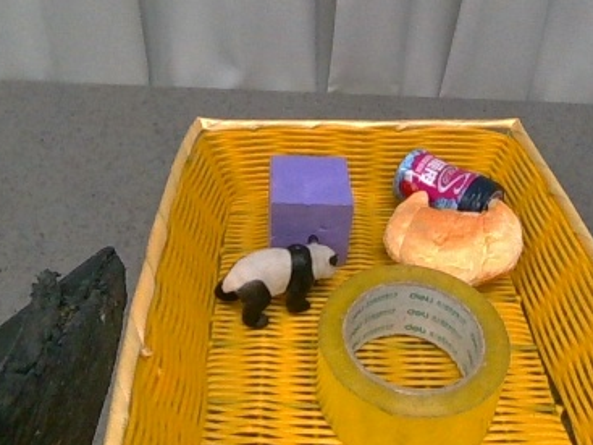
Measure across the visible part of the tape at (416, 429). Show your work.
True size: about 10.2 cm
Edges: (319, 339), (498, 394)
Size in pixels = sqrt((498 - 319)^2 + (394 - 339)^2) = 187 px
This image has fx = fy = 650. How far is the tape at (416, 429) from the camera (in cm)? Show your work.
Depth = focal length * true size / size in pixels = 650 * 10.2 / 187 = 35.5 cm
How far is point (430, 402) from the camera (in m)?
0.34
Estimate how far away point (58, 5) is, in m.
0.67
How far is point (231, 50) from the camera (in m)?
0.70
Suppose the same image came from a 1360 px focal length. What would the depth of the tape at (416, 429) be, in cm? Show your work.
Depth = focal length * true size / size in pixels = 1360 * 10.2 / 187 = 74.2 cm
